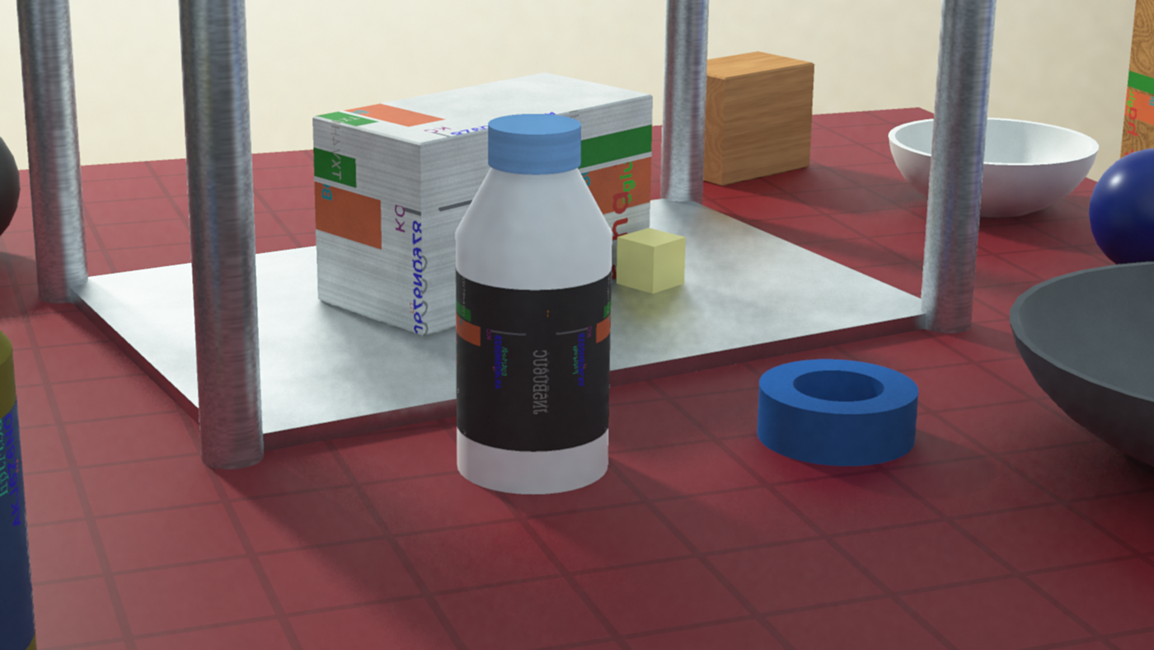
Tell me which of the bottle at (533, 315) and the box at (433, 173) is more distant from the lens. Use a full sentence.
Between the bottle at (533, 315) and the box at (433, 173), the greater distance from the camera belongs to the box.
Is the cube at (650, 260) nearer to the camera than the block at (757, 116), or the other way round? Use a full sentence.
The block at (757, 116) and the cube at (650, 260) differ in depth, and the closer of them is the cube.
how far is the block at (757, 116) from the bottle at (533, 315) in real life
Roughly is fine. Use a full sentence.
The bottle at (533, 315) and the block at (757, 116) sit about 17 inches from each other.
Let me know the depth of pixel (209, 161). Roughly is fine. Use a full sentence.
In this image, the depth of pixel (209, 161) is roughly 25 inches.
